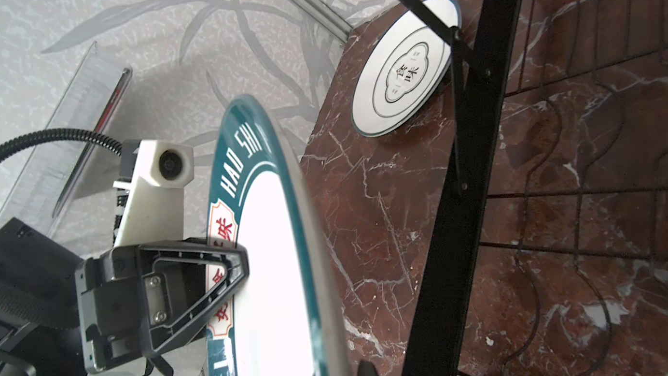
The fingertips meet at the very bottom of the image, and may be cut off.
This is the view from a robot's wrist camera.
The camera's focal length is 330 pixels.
Q: What's the approach distance from the fingertips to the dish rack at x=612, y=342, in millimetres?
A: 74
Q: For alignment with the dish rack, would you move the gripper left or right?
A: right
